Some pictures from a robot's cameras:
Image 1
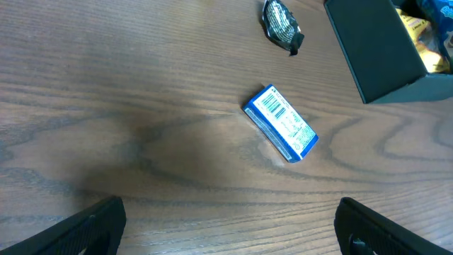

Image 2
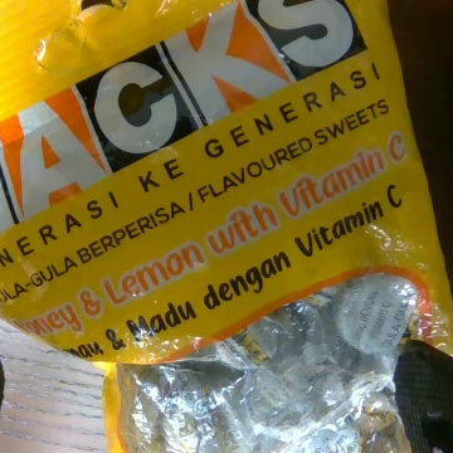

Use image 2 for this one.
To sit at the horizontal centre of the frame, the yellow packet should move right.
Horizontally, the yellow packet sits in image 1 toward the right.
